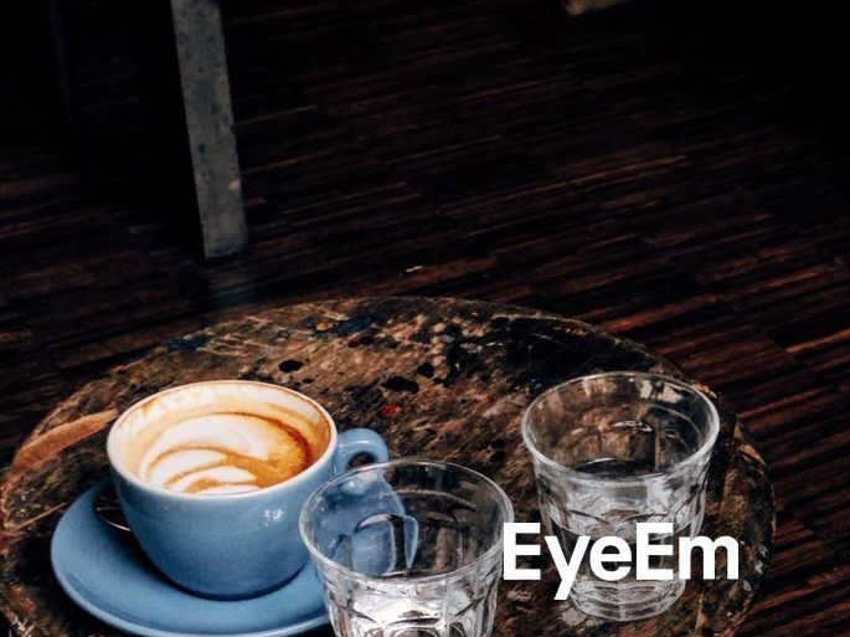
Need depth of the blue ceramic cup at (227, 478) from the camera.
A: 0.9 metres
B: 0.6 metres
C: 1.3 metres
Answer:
C
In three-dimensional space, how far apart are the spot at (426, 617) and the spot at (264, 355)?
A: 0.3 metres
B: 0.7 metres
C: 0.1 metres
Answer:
A
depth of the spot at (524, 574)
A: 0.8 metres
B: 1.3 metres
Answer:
B
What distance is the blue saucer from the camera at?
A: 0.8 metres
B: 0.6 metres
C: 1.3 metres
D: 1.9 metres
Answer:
C
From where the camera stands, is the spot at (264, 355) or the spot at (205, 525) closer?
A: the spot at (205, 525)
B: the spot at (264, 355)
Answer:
A
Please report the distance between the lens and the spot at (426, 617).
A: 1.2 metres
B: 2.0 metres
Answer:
A
